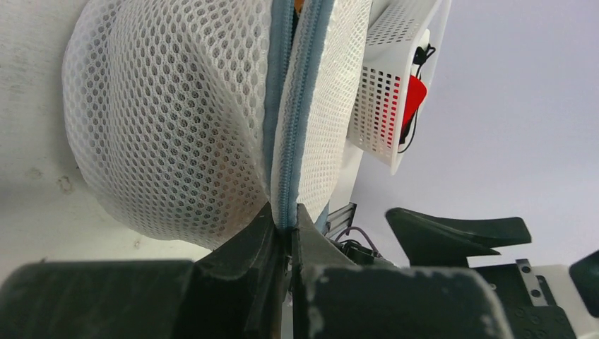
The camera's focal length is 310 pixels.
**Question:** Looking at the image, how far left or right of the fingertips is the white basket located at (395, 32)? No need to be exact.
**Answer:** My estimate is 15 cm right.

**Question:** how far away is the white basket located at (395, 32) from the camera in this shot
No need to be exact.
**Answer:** 46 cm or so.

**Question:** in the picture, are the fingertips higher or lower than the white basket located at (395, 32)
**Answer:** In the picture, the fingertips appear lower than the white basket located at (395, 32).

